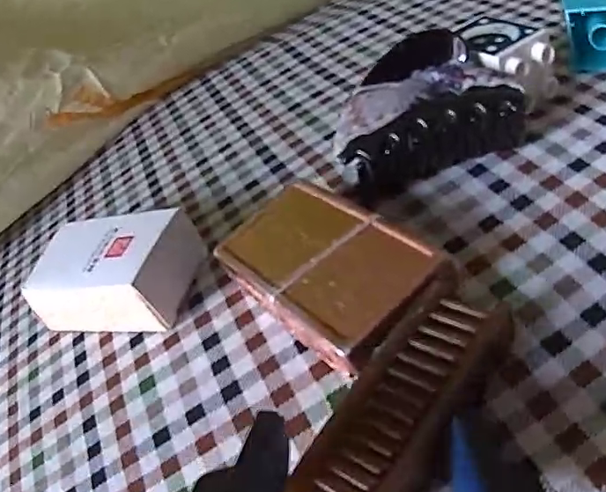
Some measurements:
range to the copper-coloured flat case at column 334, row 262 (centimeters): 15.9
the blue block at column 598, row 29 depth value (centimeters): 19.9
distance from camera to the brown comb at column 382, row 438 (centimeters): 11.6
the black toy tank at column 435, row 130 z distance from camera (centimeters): 17.8
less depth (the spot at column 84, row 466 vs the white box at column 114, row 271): spot at column 84, row 466
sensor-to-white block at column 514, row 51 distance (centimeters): 18.6
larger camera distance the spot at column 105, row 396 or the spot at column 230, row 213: spot at column 230, row 213
